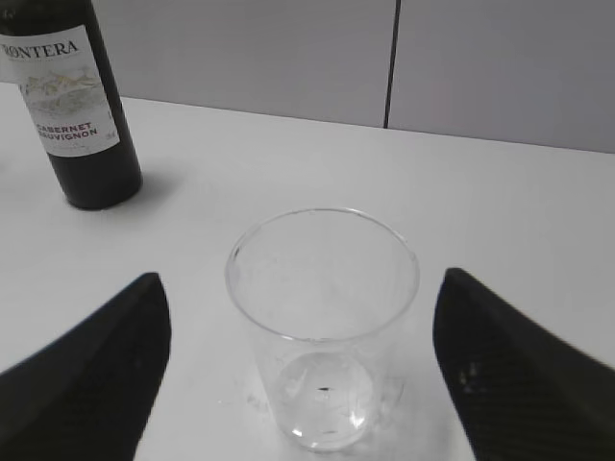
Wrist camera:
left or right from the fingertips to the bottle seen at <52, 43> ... Left
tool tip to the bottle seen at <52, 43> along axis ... 8.0 inches
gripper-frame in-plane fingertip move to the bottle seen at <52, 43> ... Left: 5.7 inches, up: 1.9 inches
